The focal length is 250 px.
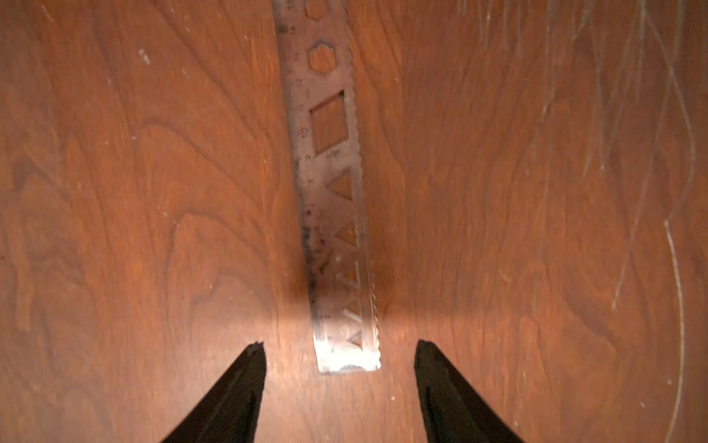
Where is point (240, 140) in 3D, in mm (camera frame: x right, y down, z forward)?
(-46, -32, 111)

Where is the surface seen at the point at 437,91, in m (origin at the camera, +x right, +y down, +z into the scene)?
(0.041, -0.053, 0.111)

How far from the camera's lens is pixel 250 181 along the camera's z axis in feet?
0.369

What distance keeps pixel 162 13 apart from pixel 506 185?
0.167 m

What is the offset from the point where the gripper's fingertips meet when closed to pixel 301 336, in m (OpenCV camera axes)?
(-0.021, 0.003, 0.025)

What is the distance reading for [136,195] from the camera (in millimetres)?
112

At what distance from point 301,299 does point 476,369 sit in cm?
9.4

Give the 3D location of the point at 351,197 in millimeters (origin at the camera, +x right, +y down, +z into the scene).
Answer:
(3, -9, 114)

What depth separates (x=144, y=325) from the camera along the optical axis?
118 millimetres

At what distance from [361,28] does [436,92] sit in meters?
0.042

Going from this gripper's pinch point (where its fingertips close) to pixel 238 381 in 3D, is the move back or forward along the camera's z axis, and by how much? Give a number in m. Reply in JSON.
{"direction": "back", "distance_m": 0.021}

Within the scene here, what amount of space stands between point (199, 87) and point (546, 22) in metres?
0.155

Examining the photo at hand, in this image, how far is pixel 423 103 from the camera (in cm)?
11.1

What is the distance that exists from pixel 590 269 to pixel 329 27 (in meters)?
0.162

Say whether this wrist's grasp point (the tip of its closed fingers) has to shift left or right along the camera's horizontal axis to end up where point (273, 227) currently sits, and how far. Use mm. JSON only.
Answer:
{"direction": "left", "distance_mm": 33}

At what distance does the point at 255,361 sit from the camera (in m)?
0.086

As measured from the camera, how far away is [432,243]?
118mm

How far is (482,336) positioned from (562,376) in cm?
4.8

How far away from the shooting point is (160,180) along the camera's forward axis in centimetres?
11.1

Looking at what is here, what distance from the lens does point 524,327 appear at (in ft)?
0.405

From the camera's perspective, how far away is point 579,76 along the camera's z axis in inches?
4.42

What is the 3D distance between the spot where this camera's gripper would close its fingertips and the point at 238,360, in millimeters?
38
